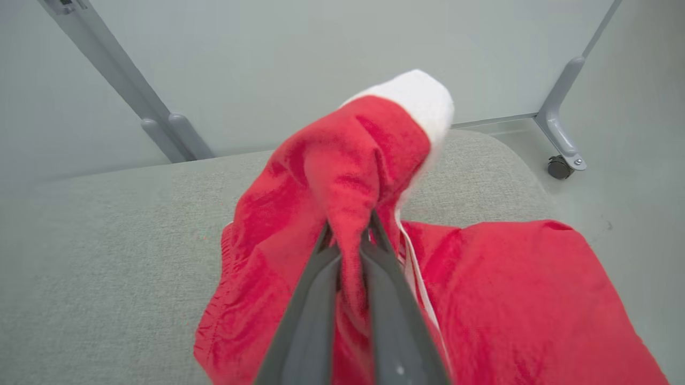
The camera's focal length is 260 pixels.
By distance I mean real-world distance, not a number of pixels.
Prompt: What's the distance between the spot at (169,40) and the spot at (512,193)?
Response: 0.610 m

Prompt: Distance of the caster @ (559,161) from the lens?
Response: 0.683 m

Prompt: What's the depth to the spot at (339,72)?
Response: 0.572 m

Prompt: How much more distant than the spot at (475,331) is the spot at (286,44)?
Response: 0.334 m

Prompt: How much distance lies between the spot at (286,44) and the caster @ (559,161), point to point?
Response: 0.737 m

Prompt: Depth of the spot at (127,225) from the viewer?
Response: 0.271 m

